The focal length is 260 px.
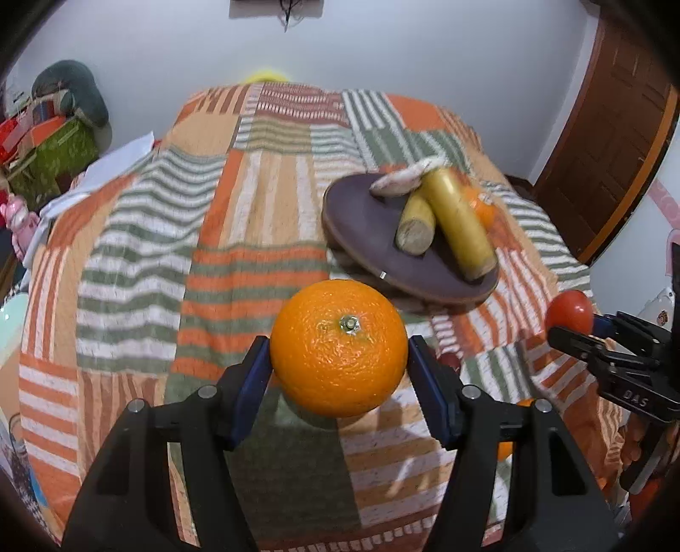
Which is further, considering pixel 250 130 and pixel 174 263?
pixel 250 130

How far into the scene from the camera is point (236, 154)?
30.5cm

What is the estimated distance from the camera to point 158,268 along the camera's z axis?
0.17 m

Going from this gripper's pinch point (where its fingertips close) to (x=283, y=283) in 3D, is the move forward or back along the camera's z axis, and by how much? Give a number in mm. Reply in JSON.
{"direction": "forward", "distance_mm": 66}

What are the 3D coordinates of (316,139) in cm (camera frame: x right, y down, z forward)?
(-3.9, -20.8, 36.8)

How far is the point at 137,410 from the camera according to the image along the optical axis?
0.06 m

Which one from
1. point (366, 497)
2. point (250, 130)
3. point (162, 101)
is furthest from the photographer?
point (162, 101)

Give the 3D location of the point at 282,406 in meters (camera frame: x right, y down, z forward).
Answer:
(-0.037, 0.082, 0.144)

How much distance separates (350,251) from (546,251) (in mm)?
314

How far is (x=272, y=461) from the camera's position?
0.389 ft

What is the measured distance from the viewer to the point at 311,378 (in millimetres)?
93

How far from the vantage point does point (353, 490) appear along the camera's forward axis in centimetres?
11.0

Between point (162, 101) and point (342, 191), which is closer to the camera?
point (342, 191)

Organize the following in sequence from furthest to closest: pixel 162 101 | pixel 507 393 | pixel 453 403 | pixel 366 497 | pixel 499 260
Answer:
1. pixel 162 101
2. pixel 499 260
3. pixel 507 393
4. pixel 366 497
5. pixel 453 403

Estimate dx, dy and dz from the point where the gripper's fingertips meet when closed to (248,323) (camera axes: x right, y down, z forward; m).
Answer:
(-0.065, 0.000, 0.043)

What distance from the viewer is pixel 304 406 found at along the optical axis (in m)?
0.10

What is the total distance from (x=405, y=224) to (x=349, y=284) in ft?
0.40

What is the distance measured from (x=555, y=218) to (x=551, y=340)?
2066 mm

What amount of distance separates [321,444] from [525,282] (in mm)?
271

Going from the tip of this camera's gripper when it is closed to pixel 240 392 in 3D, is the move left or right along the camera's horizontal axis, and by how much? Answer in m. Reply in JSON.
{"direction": "left", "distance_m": 0.033}

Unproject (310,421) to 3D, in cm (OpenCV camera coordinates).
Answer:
(-1.9, 9.0, 14.1)

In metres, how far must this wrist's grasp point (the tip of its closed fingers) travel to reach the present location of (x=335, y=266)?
0.10

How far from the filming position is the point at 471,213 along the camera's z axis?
0.21 metres

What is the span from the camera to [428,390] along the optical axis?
0.08m

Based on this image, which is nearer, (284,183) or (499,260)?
(499,260)

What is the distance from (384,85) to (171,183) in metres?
1.27

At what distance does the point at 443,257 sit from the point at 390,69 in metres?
1.27
